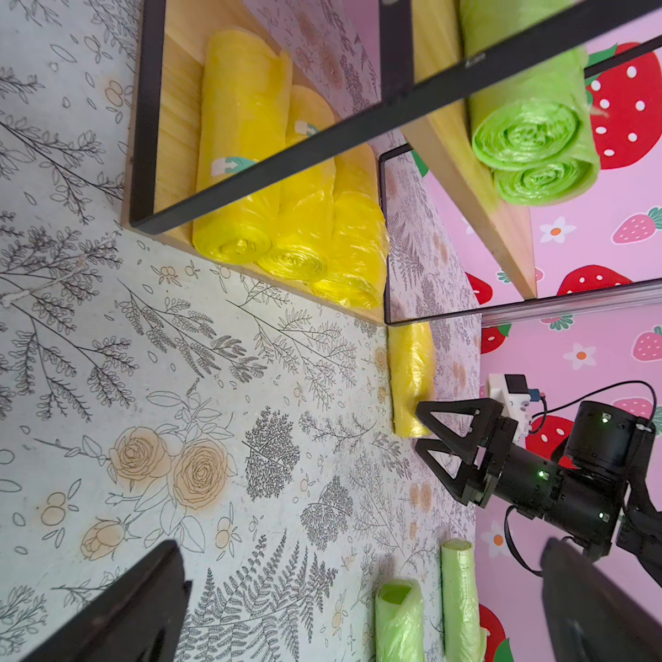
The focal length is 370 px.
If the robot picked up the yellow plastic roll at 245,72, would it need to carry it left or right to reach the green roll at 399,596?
right

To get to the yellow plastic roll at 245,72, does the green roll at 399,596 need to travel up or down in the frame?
up

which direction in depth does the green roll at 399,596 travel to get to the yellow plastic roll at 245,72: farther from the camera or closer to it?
closer

